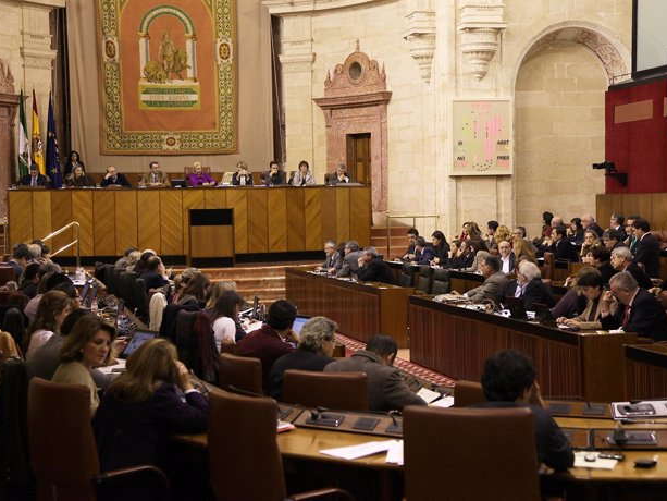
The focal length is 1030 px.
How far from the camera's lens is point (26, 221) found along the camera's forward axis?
1604cm

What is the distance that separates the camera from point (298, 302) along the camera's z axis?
15.1 m

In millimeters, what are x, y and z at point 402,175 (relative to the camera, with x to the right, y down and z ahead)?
(1236, -1344, 18594)

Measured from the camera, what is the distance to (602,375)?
23.6 ft

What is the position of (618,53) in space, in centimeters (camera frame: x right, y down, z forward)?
(458, -315, 1655)

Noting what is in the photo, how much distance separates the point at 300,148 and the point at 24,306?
12.2 meters

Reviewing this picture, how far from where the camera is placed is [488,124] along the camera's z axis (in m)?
16.4

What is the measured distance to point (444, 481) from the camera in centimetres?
347

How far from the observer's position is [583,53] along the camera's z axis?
16971 millimetres

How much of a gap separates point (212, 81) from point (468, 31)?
20.1 ft

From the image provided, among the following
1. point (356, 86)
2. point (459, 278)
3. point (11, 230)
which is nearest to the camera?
point (459, 278)

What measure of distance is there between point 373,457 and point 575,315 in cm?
467

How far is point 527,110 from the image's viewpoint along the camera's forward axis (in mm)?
16970

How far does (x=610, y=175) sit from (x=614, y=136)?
0.62m

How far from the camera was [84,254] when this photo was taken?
1625 centimetres

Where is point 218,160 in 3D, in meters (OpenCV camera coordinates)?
(-2.29, -1.78, 20.45)

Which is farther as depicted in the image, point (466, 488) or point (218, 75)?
point (218, 75)

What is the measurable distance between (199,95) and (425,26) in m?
5.36

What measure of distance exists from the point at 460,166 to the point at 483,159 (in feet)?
1.24

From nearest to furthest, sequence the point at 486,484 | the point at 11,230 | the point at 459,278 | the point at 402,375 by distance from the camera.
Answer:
the point at 486,484 < the point at 402,375 < the point at 459,278 < the point at 11,230

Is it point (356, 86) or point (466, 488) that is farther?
point (356, 86)

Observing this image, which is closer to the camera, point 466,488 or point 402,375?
point 466,488

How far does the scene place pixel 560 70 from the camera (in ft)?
55.7
